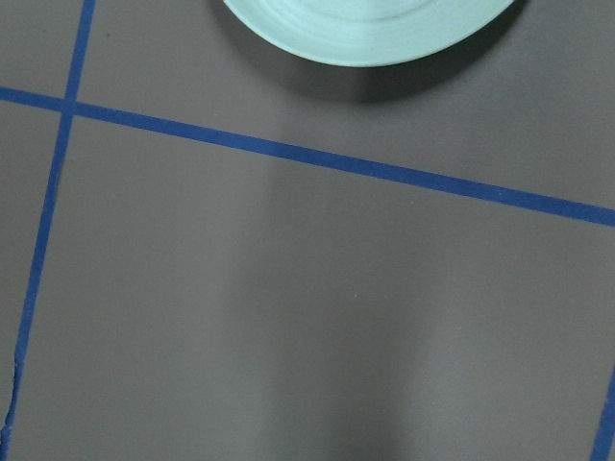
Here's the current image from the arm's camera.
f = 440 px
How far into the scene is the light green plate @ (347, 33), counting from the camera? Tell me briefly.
28.8 centimetres from the camera.

